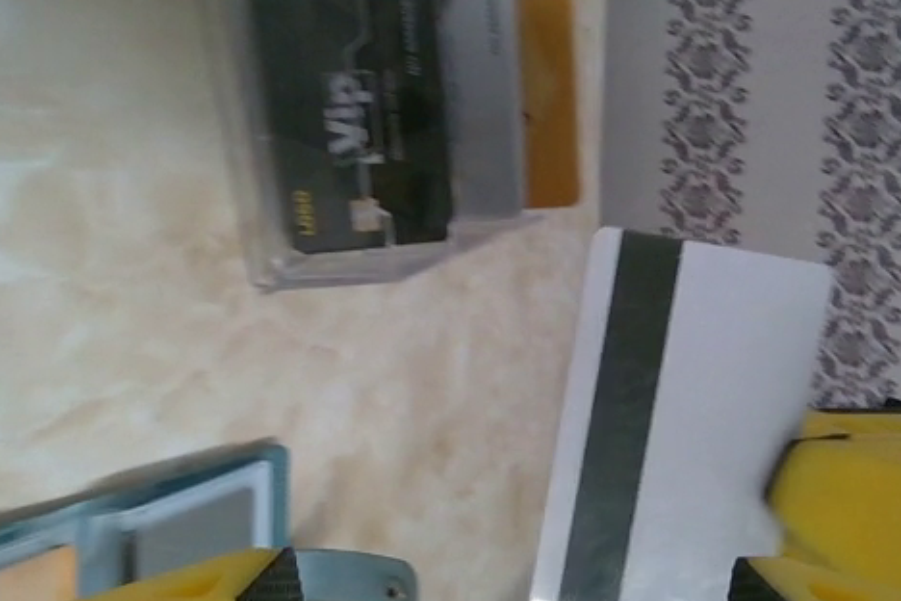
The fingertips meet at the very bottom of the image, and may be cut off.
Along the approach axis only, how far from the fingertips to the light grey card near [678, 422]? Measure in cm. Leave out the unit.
4.7

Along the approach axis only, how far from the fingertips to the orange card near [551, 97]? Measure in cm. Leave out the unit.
23.9

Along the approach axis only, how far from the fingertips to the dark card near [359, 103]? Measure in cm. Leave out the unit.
18.4

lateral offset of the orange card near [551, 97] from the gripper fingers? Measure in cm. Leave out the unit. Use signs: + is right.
+1.4

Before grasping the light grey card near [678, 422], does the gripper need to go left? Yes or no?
No.

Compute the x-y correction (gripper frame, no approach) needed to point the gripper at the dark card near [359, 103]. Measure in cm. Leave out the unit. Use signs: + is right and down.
-5.1, -2.5

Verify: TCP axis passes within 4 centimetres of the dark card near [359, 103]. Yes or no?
No.

